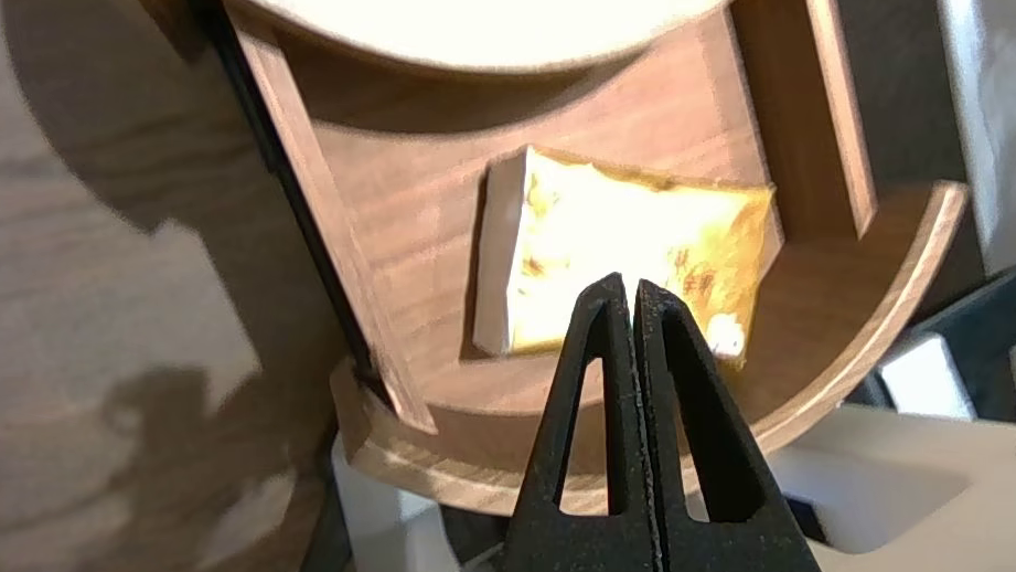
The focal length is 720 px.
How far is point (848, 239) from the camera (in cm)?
40.6
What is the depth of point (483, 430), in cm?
35.3
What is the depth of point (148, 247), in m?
0.811
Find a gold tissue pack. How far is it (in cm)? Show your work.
Position in the image: (587, 219)
Edge pixels: (479, 245), (757, 284)
Size in pixels = √((757 − 479)² + (284 − 245)²) = 281 px
Actual size ≈ 14.6 cm
Distance = focal length × actual size ÷ size in pixels = 720 × 14.6 ÷ 281 = 37.4 cm
